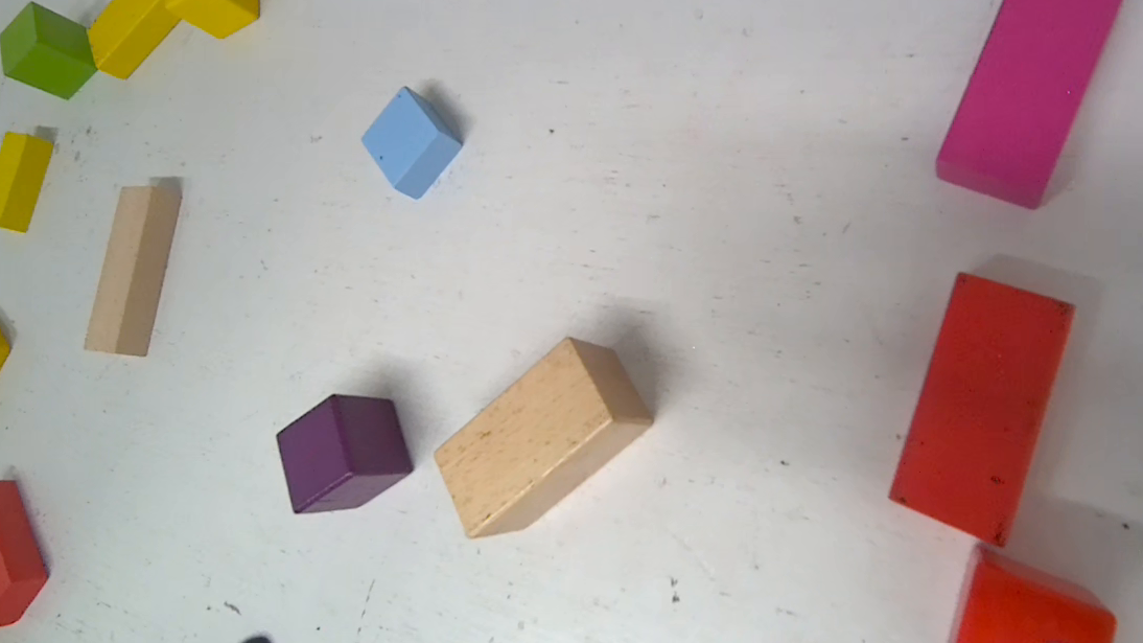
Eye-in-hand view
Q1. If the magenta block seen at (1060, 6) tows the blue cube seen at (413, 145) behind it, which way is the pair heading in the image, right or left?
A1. right

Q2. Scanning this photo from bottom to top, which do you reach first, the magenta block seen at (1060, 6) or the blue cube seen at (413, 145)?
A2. the blue cube

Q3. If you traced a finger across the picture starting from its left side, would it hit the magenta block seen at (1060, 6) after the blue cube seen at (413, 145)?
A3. yes

